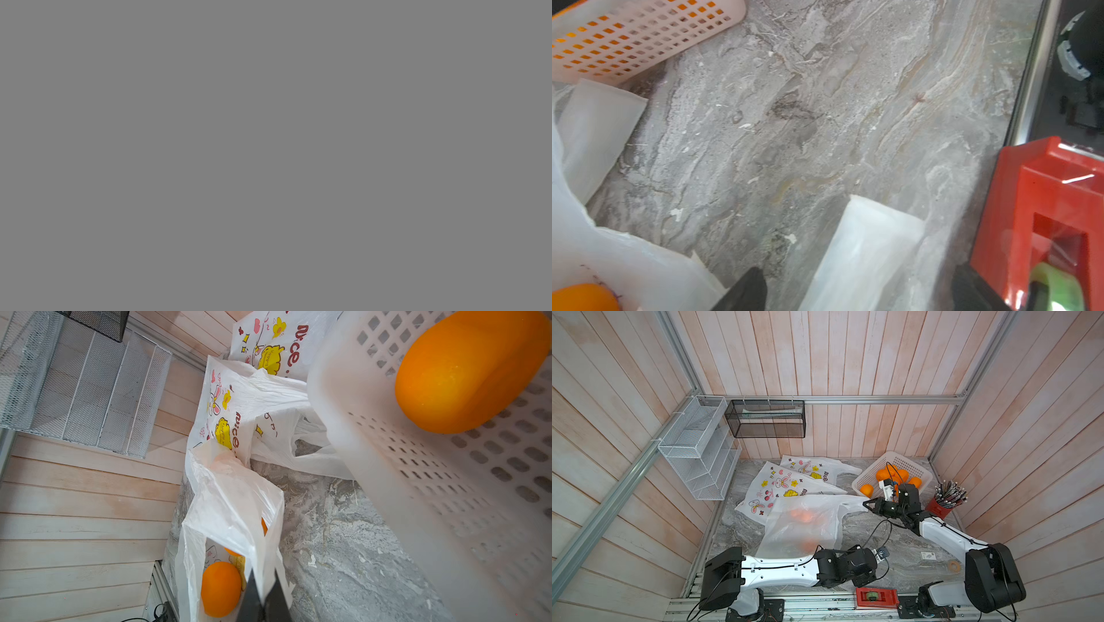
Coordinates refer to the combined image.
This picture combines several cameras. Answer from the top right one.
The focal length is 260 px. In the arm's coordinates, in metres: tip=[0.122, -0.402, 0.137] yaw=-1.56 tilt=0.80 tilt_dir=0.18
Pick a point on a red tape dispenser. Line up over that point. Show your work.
Red tape dispenser: at (1055, 206)
Spot straight below the gripper: (885, 246)
Error right in the image ≈ 0.110 m
Error up in the image ≈ 0.027 m
Image right, in the arm's axes = (cos(yaw), sin(yaw)) = (cos(-1.56), sin(-1.56)) = (0.011, -1.000)
Image up, in the arm's axes = (-sin(yaw), cos(yaw)) = (1.000, 0.011)
Move = error right · image right + error up · image up = 0.110 · (0.011, -1.000) + 0.027 · (1.000, 0.011) = (0.028, -0.110) m
New position = tip + move = (0.122, -0.402) + (0.028, -0.110) = (0.150, -0.512) m
Length of the move = √(0.028² + (-0.110)²) = 0.114 m
Lined up to begin with (within 0.02 m)? 0.114 ≥ 0.02, so no
